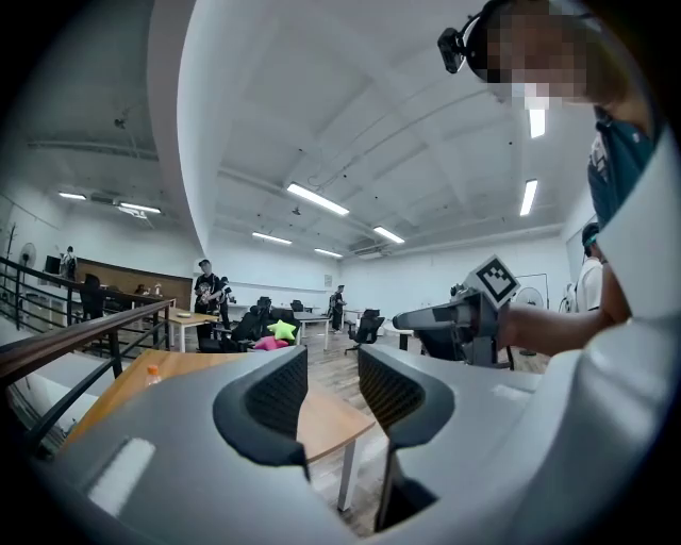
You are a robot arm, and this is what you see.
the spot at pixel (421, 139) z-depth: 2.1 m
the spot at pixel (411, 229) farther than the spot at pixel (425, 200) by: 1.3 m
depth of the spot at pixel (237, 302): 5.3 m
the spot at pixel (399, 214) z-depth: 4.4 m
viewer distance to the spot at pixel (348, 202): 4.1 m
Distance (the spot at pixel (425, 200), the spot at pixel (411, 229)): 1.4 m
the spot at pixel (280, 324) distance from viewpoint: 2.0 m
